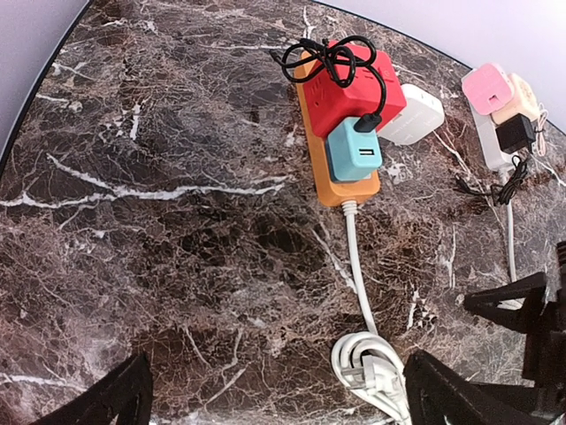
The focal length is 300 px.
Prompt: If the gripper moves 0.3 meters in the direction it points, is it still short of the teal plug at (x=352, y=150), or not?
1) Yes
2) No
Response: 2

Prompt: Is the orange USB power strip at (x=332, y=194) located at the right of the gripper, in this picture?
1) Yes
2) No
Response: 1

Prompt: To get my fingers lined up with the white adapter at (x=421, y=117), which way and how far do I move sideways?
1) right by 0.128 meters
2) left by 0.128 meters
Response: 1

Prompt: How big is the gap between the gripper tips and the red cube socket at (x=331, y=102)?
1) 0.072 meters
2) 0.116 meters
3) 0.188 meters
4) 0.303 meters
Response: 3

Prompt: Looking at the gripper, is the teal plug at (x=352, y=150) off to its left or its right?
1) right
2) left
Response: 1

Prompt: how far till the fingertips are even with the orange USB power strip at (x=332, y=194)
1) 0.358 meters
2) 0.172 meters
3) 0.082 meters
4) 0.040 meters
Response: 2

Prompt: Homework: given the wrist camera view, must the robot's hand move up or down to point directly at the teal plug at (x=352, y=150)?
1) up
2) down
Response: 1

